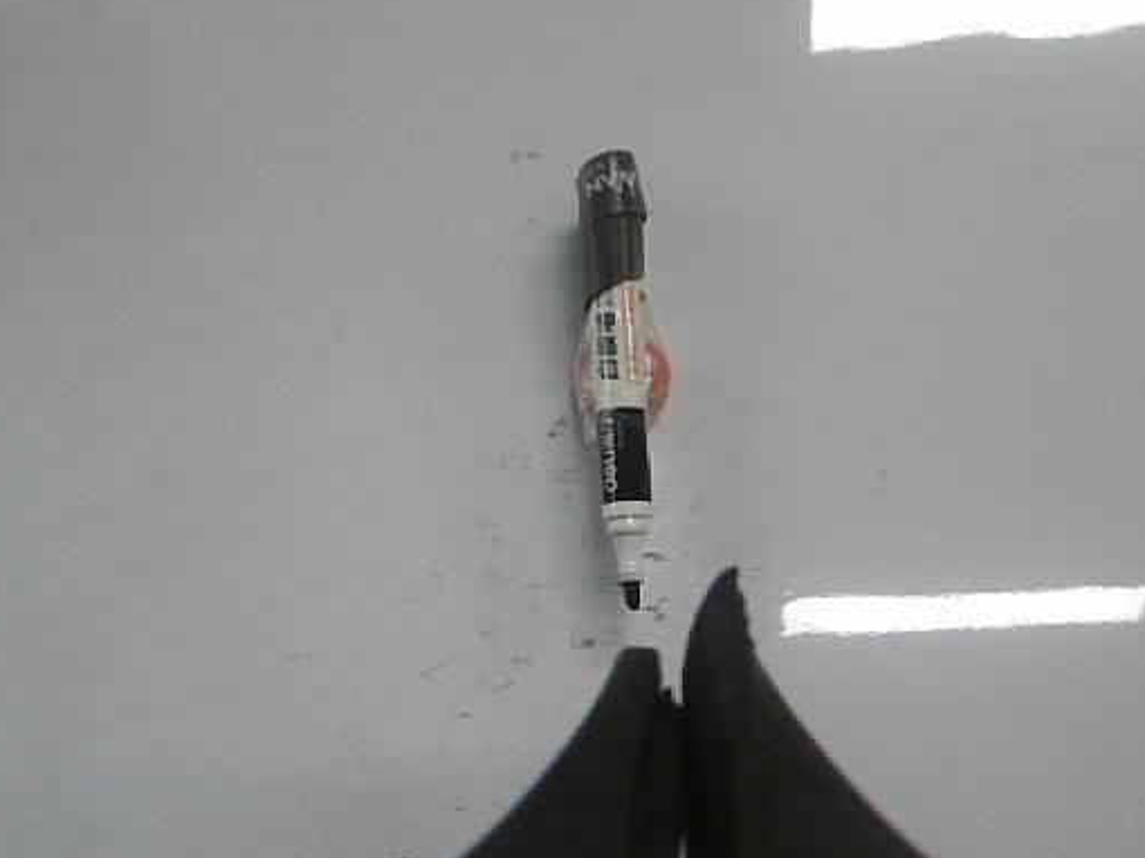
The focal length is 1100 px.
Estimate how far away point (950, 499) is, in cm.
34.0
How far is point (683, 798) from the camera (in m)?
0.113
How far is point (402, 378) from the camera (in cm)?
35.0
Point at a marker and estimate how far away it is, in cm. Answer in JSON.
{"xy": [623, 367], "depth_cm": 32.4}
